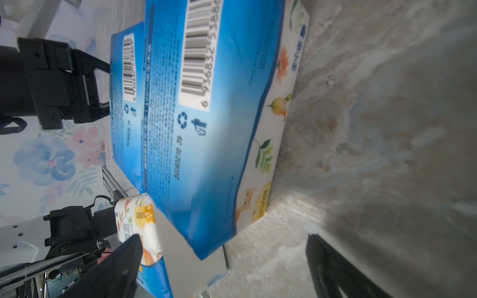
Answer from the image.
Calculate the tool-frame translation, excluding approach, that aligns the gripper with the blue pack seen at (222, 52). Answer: You'd move 0.3 centimetres left and 9.1 centimetres up.
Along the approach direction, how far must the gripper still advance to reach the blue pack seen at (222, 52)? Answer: Estimated 2.0 centimetres.
